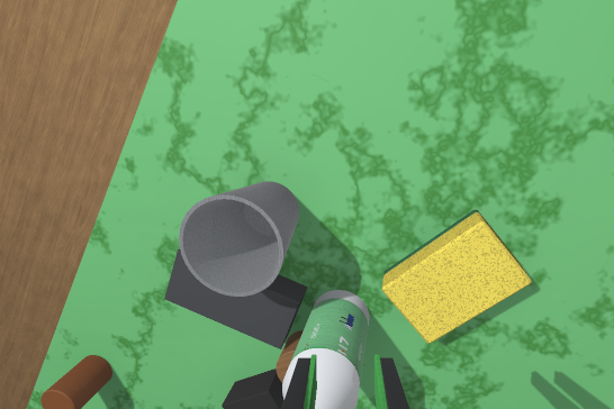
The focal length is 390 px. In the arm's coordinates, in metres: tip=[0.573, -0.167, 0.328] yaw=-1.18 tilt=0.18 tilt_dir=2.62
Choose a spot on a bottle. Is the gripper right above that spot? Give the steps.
Bottle: at (336, 362)
Going straight down, the gripper lands at: (385, 173)
Error right in the image ≈ -0.027 m
Error up in the image ≈ -0.115 m
Image right, in the arm's axes = (cos(yaw), sin(yaw)) = (cos(-1.18), sin(-1.18)) = (0.381, -0.925)
Image up, in the arm's axes = (-sin(yaw), cos(yaw)) = (0.925, 0.381)
Move = error right × image right + error up × image up = -0.027 × (0.381, -0.925) + (-0.115) × (0.925, 0.381) = (-0.117, -0.019) m
New position = tip + move = (0.573, -0.167) + (-0.117, -0.019) = (0.456, -0.186) m
Distance to move = √((-0.117)² + (-0.019)²) = 0.119 m
Lined up (within 0.02 m)? 0.119 ≥ 0.02, so no
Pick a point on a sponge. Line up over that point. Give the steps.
Sponge: at (453, 278)
Going straight down, the gripper lands at: (385, 173)
Error right in the image ≈ 0.057 m
Error up in the image ≈ -0.077 m
Image right, in the arm's axes = (cos(yaw), sin(yaw)) = (cos(-1.18), sin(-1.18)) = (0.381, -0.925)
Image up, in the arm's axes = (-sin(yaw), cos(yaw)) = (0.925, 0.381)
Move = error right × image right + error up × image up = 0.057 × (0.381, -0.925) + (-0.077) × (0.925, 0.381) = (-0.050, -0.082) m
New position = tip + move = (0.573, -0.167) + (-0.050, -0.082) = (0.523, -0.249) m
Distance to move = √((-0.050)² + (-0.082)²) = 0.096 m
Lined up already (within 0.02 m)? 0.096 ≥ 0.02, so no
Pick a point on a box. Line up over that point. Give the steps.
Box: at (240, 312)
Going straight down, the gripper lands at: (385, 173)
Error right in the image ≈ -0.127 m
Error up in the image ≈ -0.126 m
Image right, in the arm's axes = (cos(yaw), sin(yaw)) = (cos(-1.18), sin(-1.18)) = (0.381, -0.925)
Image up, in the arm's axes = (-sin(yaw), cos(yaw)) = (0.925, 0.381)
Move = error right × image right + error up × image up = -0.127 × (0.381, -0.925) + (-0.126) × (0.925, 0.381) = (-0.165, 0.069) m
New position = tip + move = (0.573, -0.167) + (-0.165, 0.069) = (0.408, -0.098) m
Distance to move = √((-0.165)² + 0.069²) = 0.179 m
Lined up already (within 0.02 m)? 0.179 ≥ 0.02, so no
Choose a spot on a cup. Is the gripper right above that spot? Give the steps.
Cup: at (240, 237)
Going straight down, the gripper lands at: (385, 173)
Error right in the image ≈ -0.123 m
Error up in the image ≈ -0.054 m
Image right, in the arm's axes = (cos(yaw), sin(yaw)) = (cos(-1.18), sin(-1.18)) = (0.381, -0.925)
Image up, in the arm's axes = (-sin(yaw), cos(yaw)) = (0.925, 0.381)
Move = error right × image right + error up × image up = -0.123 × (0.381, -0.925) + (-0.054) × (0.925, 0.381) = (-0.097, 0.093) m
New position = tip + move = (0.573, -0.167) + (-0.097, 0.093) = (0.476, -0.074) m
Distance to move = √((-0.097)² + 0.093²) = 0.134 m
Lined up (within 0.02 m)? 0.134 ≥ 0.02, so no
